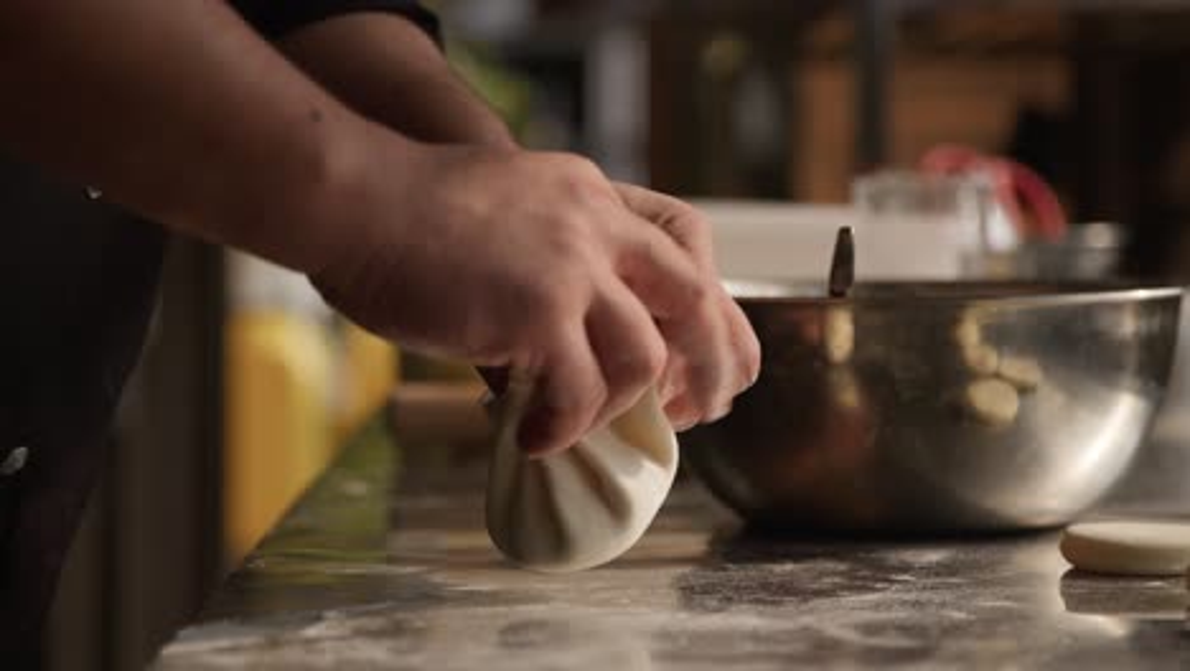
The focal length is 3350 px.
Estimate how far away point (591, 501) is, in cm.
150.3
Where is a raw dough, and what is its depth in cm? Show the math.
Pixel: (578, 489)
Edges: (489, 527), (675, 448)
Apparent size = sqrt((675 - 489)**2 + (527 - 448)**2) = 202 px
Actual size ~ 9.0 cm
Distance = focal length * actual size / apparent size = 3350 * 9.0 / 202 = 149.3 cm
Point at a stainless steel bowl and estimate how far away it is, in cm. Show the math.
Pixel: (942, 405)
Edges: (682, 440), (1170, 364)
Apparent size = sqrt((1170 - 682)**2 + (440 - 364)**2) = 494 px
Actual size ~ 24.5 cm
Distance = focal length * actual size / apparent size = 3350 * 24.5 / 494 = 166.1 cm
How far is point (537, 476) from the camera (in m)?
1.49
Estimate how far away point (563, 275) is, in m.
1.36
